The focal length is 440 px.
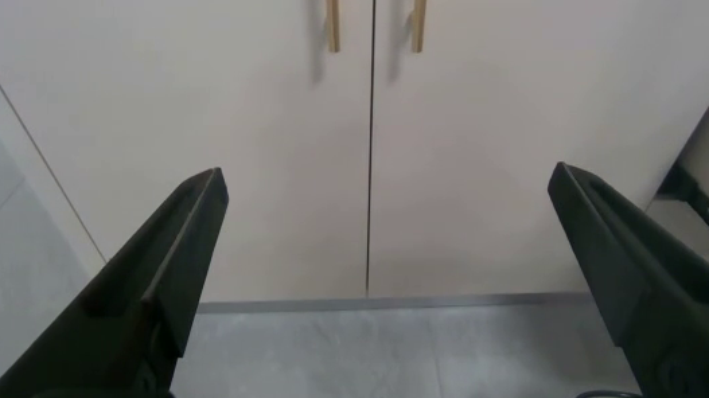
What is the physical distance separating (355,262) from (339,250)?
43 millimetres

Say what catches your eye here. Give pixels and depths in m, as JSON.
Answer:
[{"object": "cabinet doors", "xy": [494, 128], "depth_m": 0.529}]

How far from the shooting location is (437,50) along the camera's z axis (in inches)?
17.86

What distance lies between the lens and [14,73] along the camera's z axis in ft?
1.443

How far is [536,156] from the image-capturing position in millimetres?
563

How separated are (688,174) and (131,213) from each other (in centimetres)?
75.3

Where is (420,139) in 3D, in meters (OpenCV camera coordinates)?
(0.082, -0.074, 0.535)

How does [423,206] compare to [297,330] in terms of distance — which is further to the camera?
[297,330]

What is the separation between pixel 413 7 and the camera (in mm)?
422

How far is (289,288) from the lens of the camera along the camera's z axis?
74.0 cm

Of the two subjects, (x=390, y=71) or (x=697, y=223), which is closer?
(x=390, y=71)

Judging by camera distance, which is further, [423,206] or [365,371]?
[365,371]

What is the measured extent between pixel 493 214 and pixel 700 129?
0.924 feet

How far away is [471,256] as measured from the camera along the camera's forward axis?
710mm

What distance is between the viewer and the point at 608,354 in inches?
32.48

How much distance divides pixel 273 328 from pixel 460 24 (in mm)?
661

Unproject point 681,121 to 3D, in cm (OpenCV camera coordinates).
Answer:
(40.9, -9.7, 53.3)

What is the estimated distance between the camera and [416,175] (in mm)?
578
